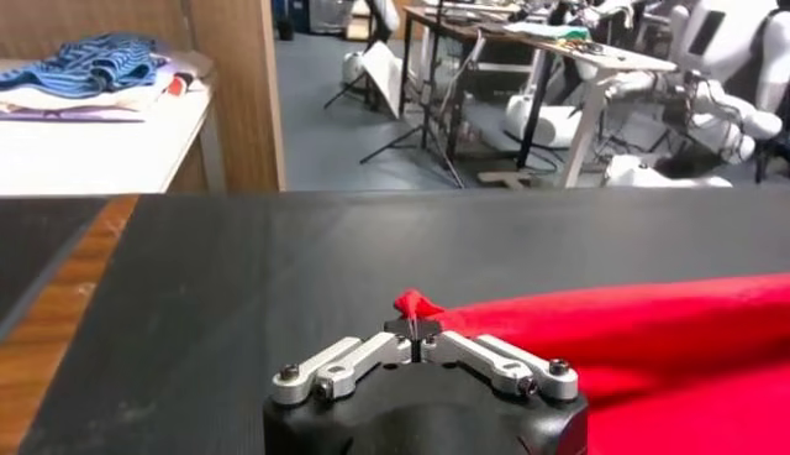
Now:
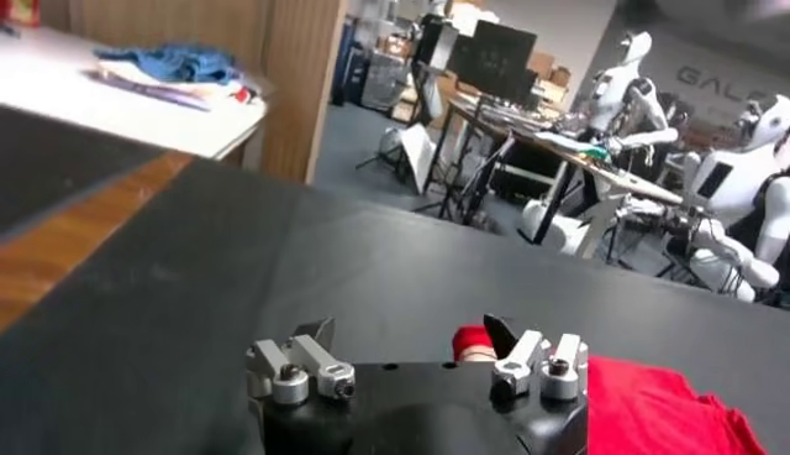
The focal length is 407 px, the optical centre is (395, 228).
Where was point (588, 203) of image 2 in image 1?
[571, 85]
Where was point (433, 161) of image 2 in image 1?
[403, 78]
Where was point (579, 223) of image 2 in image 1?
[568, 111]
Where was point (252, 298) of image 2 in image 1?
[253, 393]
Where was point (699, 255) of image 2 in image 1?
[698, 121]
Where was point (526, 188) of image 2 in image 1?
[504, 84]
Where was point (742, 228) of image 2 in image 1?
[740, 79]
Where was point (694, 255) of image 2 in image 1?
[692, 121]
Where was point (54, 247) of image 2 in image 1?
out of view
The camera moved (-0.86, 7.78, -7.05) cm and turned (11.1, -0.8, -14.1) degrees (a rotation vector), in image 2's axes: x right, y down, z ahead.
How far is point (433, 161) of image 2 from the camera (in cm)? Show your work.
In image 1: (403, 78)
Lens distortion: small
With the camera's turn undone = (403, 78) rotated by (-11.1, 0.8, 14.1) degrees = (433, 168)
Disparity in y = 168 - 161 = 7 px, too small to triangulate
Estimated depth ≈ 336.1 cm
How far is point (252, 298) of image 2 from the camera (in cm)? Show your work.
In image 1: (253, 393)
Lens distortion: small
With the camera's turn undone = (253, 393) rotated by (-11.1, 0.8, 14.1) degrees = (197, 447)
Disparity in y = 447 - 298 = 149 px
Pixels from centre = 447 - 228 = 219 px
Depth = (focal length · move down - pixels from centre · move ahead) / disparity = (407 · 7.78 - 219 · (-7.05)) / 149 = (3166.46 - (-1543.95)) / 149 = 4710.41 / 149 = 31.6 cm
